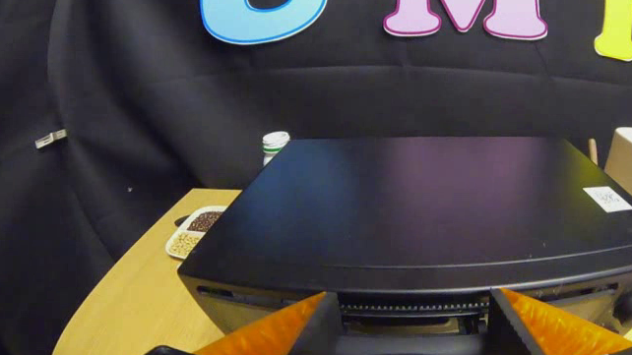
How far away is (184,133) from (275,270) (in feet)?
2.254

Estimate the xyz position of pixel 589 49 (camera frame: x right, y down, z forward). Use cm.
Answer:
(59.9, -34.9, 48.4)

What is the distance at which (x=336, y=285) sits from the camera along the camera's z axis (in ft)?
0.517

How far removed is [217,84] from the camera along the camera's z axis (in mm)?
692

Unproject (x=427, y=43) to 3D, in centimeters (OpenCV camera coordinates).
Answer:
(20.9, -31.2, 57.0)

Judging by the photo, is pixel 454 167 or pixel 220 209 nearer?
pixel 454 167

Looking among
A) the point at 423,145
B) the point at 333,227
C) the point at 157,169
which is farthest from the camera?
the point at 157,169

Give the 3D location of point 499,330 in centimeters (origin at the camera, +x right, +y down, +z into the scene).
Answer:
(7.1, 7.7, 10.5)

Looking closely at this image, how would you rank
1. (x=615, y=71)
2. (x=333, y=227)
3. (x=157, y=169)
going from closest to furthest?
(x=333, y=227), (x=615, y=71), (x=157, y=169)

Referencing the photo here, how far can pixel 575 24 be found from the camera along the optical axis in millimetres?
465

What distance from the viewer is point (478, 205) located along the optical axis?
0.197m

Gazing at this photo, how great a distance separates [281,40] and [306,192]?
0.504 metres

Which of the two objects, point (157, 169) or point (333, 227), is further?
point (157, 169)

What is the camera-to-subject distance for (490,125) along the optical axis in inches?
24.62

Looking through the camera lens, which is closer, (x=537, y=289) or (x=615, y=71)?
(x=537, y=289)

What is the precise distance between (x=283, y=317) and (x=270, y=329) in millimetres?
13

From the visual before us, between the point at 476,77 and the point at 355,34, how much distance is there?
0.900 ft

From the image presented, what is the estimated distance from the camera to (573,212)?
16.4 centimetres

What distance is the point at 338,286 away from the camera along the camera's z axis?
157 millimetres

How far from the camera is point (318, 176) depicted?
0.276m

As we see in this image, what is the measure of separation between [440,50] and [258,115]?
423mm

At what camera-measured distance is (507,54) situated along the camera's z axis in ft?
1.781

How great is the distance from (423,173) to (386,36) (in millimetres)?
460
